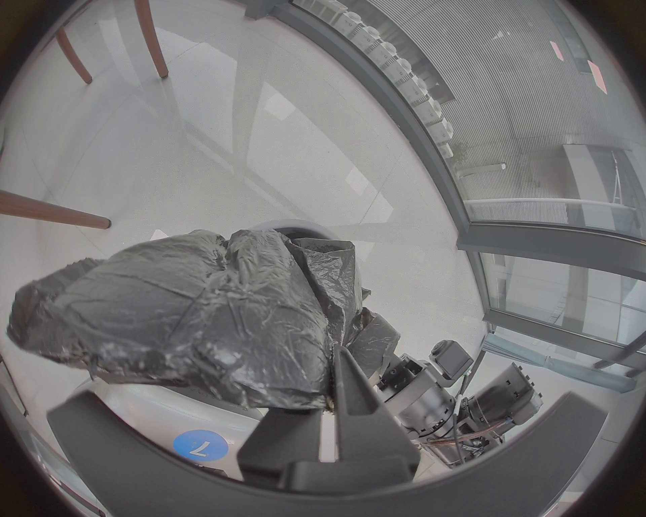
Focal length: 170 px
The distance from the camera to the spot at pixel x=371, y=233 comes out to 23 inches.
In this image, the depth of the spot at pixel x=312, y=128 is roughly 17 inches.
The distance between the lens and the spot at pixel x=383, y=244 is 24 inches.
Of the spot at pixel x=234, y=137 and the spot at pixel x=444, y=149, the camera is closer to the spot at pixel x=234, y=137.
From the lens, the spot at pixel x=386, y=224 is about 24 inches away.
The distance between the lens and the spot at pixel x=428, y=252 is 29 inches.
